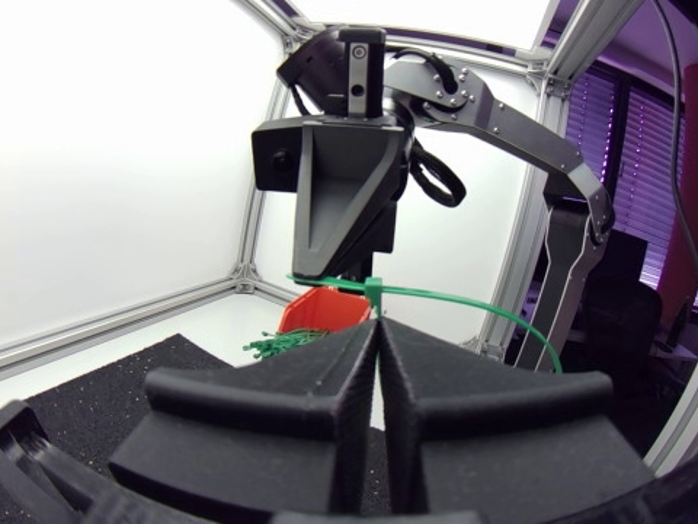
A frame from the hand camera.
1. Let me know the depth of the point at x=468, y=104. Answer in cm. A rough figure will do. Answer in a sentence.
The point at x=468, y=104 is at a depth of 23 cm.
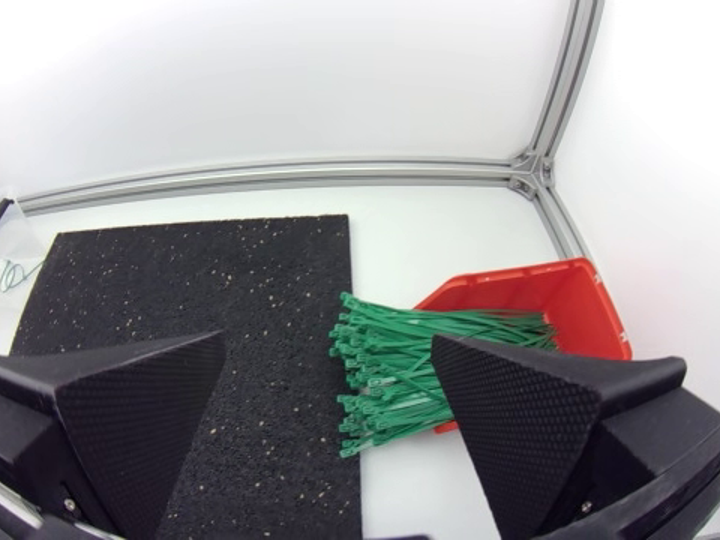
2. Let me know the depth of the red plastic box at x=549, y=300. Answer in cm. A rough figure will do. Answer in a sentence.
The red plastic box at x=549, y=300 is at a depth of 41 cm.
